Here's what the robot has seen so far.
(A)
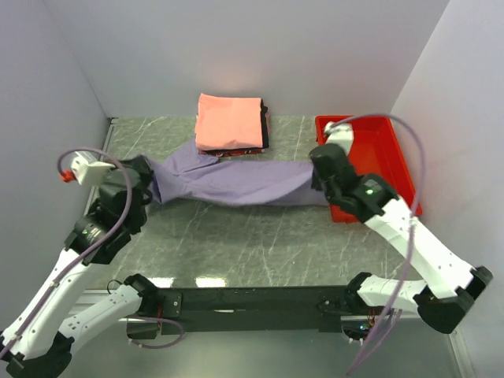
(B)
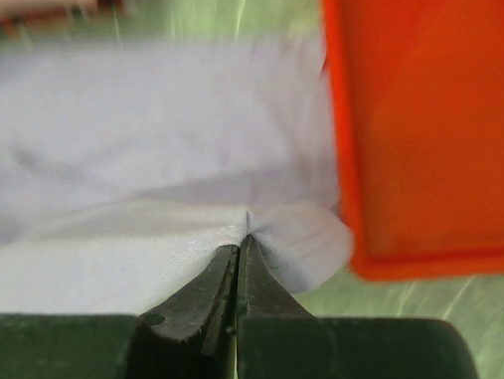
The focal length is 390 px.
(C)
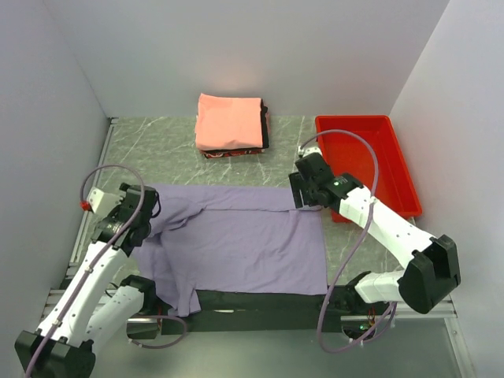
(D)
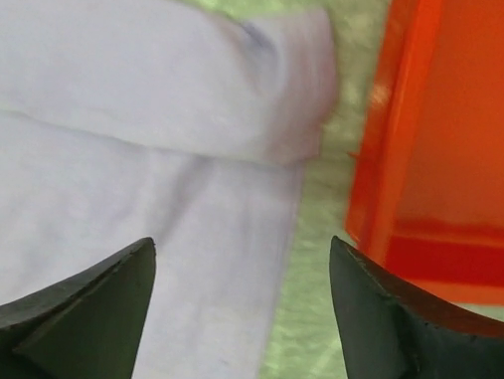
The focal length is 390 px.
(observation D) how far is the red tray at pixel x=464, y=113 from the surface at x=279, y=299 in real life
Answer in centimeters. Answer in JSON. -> {"result_cm": 19.6}
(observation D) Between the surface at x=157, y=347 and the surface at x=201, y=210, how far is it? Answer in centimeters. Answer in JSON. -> {"result_cm": 11.2}
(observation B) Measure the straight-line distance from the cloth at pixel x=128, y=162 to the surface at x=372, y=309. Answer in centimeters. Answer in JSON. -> {"result_cm": 30.2}
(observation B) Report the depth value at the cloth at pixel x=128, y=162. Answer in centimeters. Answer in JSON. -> {"result_cm": 42.8}
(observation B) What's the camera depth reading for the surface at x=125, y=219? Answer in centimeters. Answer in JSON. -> {"result_cm": 41.1}
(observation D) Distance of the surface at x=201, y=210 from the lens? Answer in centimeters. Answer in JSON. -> {"result_cm": 27.5}
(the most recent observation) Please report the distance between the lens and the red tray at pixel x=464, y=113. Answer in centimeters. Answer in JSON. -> {"result_cm": 28.6}
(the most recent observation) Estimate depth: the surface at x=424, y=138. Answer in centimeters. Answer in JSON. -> {"result_cm": 28.6}
